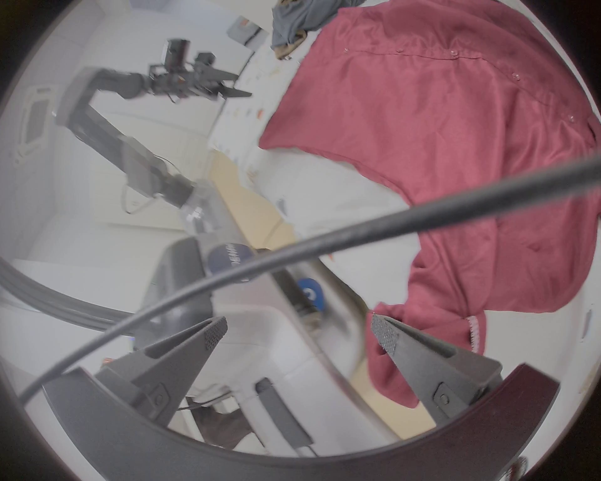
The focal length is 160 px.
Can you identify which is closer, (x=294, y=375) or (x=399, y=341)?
(x=399, y=341)

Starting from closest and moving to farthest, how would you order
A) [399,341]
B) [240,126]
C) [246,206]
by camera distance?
[399,341] < [240,126] < [246,206]

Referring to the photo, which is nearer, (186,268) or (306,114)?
(186,268)

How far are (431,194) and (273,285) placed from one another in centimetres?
20.1

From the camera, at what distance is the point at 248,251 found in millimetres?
235

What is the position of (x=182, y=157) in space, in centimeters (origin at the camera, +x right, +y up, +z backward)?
(-166.6, 118.0, -183.0)

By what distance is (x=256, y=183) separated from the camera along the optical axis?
0.391 metres

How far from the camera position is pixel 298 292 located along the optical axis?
28.3cm

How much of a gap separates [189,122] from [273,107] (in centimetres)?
236.7

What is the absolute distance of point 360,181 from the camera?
19.2 centimetres

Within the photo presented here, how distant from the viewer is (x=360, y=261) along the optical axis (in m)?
0.195

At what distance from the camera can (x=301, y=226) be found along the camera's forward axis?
262mm

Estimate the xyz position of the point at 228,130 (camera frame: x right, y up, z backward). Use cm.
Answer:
(-31.6, 49.2, -60.2)

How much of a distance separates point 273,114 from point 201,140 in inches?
93.16

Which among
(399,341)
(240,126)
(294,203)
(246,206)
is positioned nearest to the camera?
(399,341)

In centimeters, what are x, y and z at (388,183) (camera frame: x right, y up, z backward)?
(10.0, 6.5, -16.2)

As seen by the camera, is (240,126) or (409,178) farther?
(240,126)

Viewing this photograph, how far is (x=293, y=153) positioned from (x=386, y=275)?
0.865 feet

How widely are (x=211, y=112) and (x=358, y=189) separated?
2.804 metres

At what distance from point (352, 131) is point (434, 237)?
165mm

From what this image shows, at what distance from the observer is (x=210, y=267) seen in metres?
0.189

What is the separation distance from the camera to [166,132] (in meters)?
1.522

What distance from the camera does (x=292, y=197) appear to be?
288 millimetres
